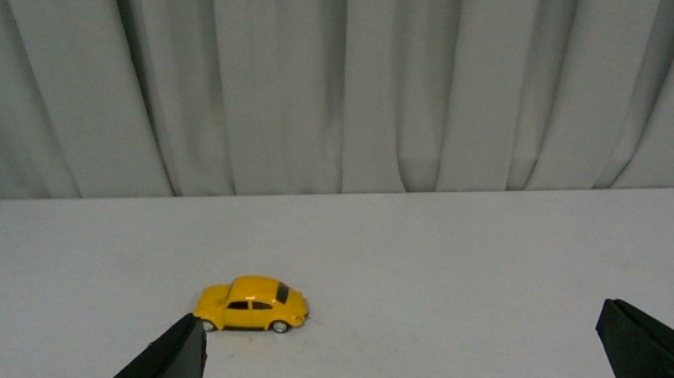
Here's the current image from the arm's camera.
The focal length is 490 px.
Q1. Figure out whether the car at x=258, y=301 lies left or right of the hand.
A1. left

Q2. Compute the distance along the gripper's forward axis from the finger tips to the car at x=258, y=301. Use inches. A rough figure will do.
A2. 10 in

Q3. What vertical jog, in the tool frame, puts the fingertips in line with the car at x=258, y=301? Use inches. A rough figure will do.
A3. down: 8 in

